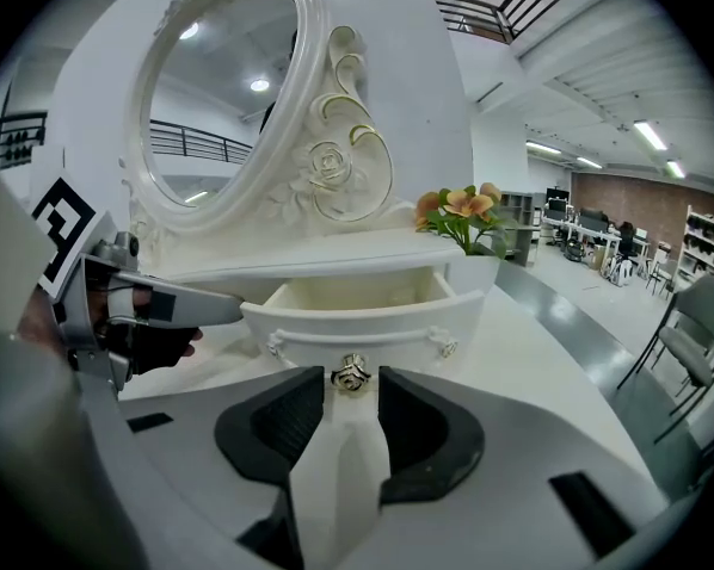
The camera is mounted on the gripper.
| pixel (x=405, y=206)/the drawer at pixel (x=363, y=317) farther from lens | pixel (x=405, y=206) |
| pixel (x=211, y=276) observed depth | 174 millimetres |
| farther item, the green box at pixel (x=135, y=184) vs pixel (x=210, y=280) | not visible |
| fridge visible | false |
